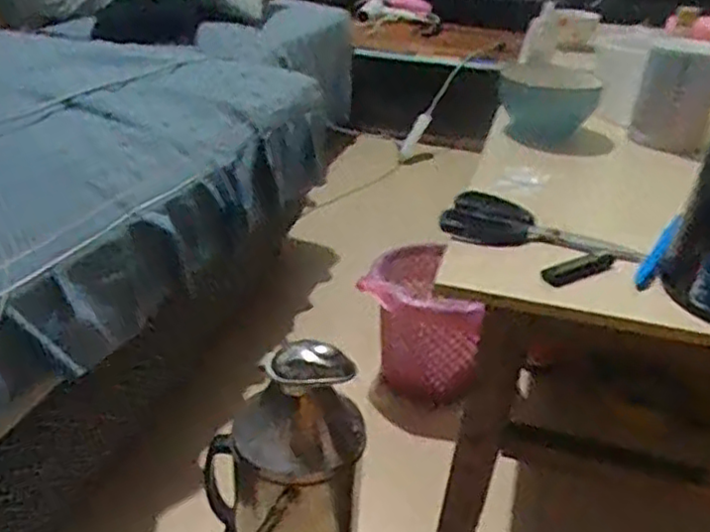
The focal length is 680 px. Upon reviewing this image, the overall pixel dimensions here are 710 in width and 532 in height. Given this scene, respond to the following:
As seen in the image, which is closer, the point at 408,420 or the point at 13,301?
the point at 13,301

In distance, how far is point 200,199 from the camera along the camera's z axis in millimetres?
1009

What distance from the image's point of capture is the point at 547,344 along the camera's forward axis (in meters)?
1.220

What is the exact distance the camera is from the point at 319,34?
1.936 metres

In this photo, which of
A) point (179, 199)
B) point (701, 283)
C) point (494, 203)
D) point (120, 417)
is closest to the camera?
point (701, 283)

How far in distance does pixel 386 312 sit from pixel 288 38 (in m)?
0.957

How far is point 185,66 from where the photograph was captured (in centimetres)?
125.9

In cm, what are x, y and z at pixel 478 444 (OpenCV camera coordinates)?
(13.5, 19.5, 75.0)

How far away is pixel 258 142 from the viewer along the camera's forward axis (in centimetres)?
126.9

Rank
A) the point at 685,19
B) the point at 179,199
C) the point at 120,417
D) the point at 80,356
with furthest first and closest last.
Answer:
the point at 685,19 → the point at 179,199 → the point at 120,417 → the point at 80,356

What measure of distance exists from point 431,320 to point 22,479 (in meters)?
0.645

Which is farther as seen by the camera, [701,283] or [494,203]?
[494,203]

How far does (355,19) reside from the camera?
236.9 cm

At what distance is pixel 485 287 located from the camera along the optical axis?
57.6cm

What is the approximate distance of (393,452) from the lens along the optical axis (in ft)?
3.940

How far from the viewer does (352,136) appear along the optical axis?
223.0 centimetres

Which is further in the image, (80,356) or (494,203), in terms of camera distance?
(80,356)

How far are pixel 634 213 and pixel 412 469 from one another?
1.811 ft

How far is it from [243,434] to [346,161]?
5.061 feet

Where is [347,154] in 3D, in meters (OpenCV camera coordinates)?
(-0.024, -0.361, 2.215)

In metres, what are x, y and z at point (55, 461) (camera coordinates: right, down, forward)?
(-0.365, 0.237, 0.833)

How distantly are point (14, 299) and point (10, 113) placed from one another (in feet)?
1.702

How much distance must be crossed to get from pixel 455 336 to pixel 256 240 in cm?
60.2
